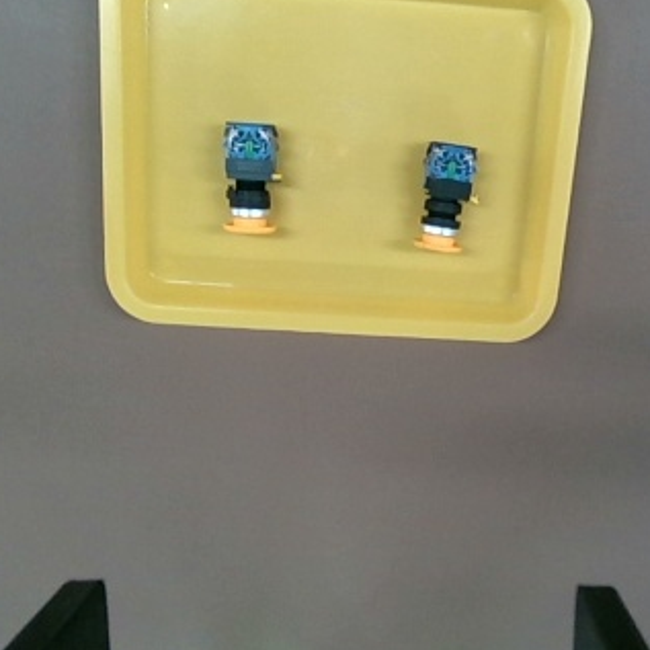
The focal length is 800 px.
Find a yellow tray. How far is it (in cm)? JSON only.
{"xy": [372, 56], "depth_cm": 57.0}
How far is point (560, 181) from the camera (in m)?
0.58
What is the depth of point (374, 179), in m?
0.59
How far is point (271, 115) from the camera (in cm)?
57.8
